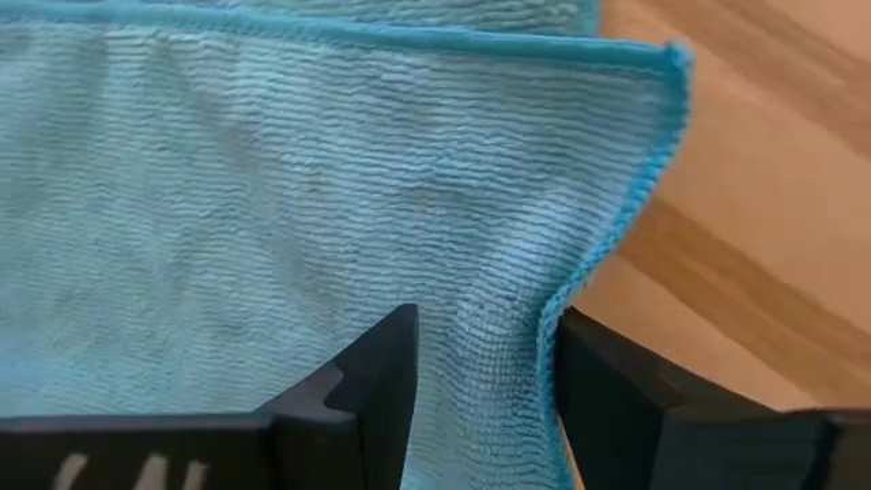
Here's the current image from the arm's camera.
To point right at the blue cloth at pixel (279, 174), the image-frame shift for the gripper is up.
The left/right displacement of the blue cloth at pixel (279, 174) relative to the tool tip is 2.1 inches to the left.
For the fingertips to be even with the blue cloth at pixel (279, 174), the arm must advance 0.7 inches.
